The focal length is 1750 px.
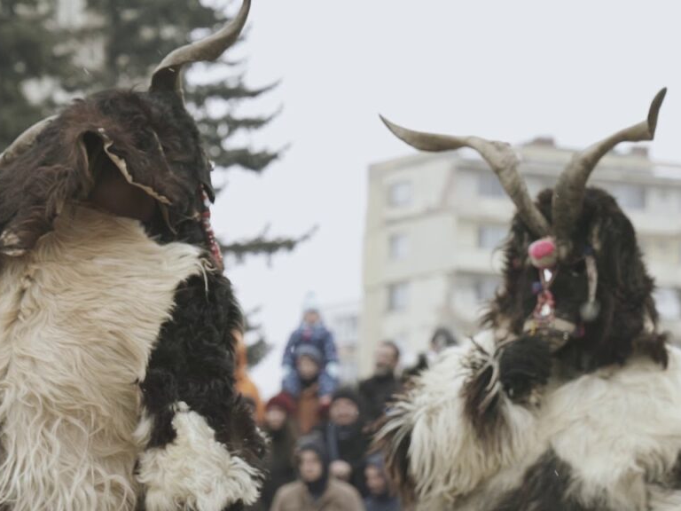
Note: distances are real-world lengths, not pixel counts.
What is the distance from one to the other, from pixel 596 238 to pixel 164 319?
3.92m

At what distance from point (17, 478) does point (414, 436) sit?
3.89m

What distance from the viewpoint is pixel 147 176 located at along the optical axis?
19.1ft

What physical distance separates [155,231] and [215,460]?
0.87 m

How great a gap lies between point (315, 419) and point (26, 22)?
9810mm

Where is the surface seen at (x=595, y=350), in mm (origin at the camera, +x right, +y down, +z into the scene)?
(1314, 491, 9016)

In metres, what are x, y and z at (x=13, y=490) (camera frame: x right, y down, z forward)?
(-1.02, 0.73, 5.50)

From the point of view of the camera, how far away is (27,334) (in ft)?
18.6

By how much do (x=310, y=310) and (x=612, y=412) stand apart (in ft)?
21.6

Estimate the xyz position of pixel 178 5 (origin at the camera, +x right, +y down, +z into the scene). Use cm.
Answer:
(-232, -358, 2527)

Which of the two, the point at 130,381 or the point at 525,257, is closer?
the point at 130,381

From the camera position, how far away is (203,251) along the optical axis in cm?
598

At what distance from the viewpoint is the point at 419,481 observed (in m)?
9.09

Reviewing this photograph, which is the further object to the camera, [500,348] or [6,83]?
[6,83]

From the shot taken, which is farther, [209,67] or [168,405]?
[209,67]

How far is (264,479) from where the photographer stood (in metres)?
5.90

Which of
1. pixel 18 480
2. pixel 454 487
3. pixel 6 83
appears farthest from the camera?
pixel 6 83

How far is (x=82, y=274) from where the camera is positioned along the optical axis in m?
5.79

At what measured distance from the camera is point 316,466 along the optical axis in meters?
13.0

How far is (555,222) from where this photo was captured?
365 inches

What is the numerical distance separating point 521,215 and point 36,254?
4.14m

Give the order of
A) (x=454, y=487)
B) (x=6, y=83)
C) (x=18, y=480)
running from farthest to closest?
1. (x=6, y=83)
2. (x=454, y=487)
3. (x=18, y=480)

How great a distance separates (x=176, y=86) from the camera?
6330 mm
